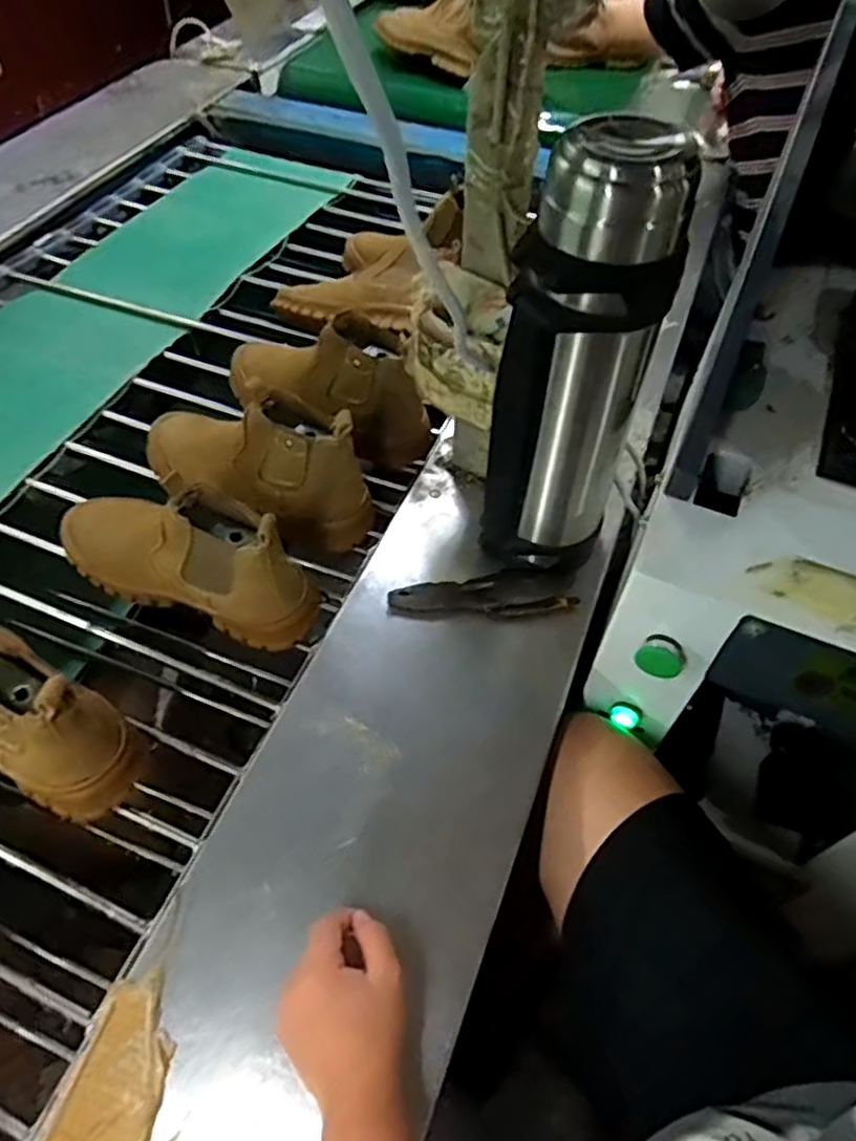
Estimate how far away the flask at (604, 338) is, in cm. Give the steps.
Edge pixels: (649, 117), (503, 561)
Real size: about 39.4 cm
Size in the image = sqrt((649 - 503)^2 + (561 - 117)^2) = 467 px
Focal length: about 700 px
Distance from the camera = focal length * real size / size in the image = 700 * 39.4 / 467 = 59.1 cm
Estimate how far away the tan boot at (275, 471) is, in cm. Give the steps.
Edge pixels: (148, 464), (364, 478)
Real size: about 24.4 cm
Size in the image = sqrt((364 - 148)^2 + (478 - 464)^2) = 216 px
Distance from the camera = focal length * real size / size in the image = 700 * 24.4 / 216 = 79.1 cm
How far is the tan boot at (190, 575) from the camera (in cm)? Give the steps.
Edge pixels: (67, 512), (320, 610)
Real size: about 27.2 cm
Size in the image = sqrt((320 - 67)^2 + (610 - 512)^2) = 271 px
Distance from the camera = focal length * real size / size in the image = 700 * 27.2 / 271 = 70.3 cm
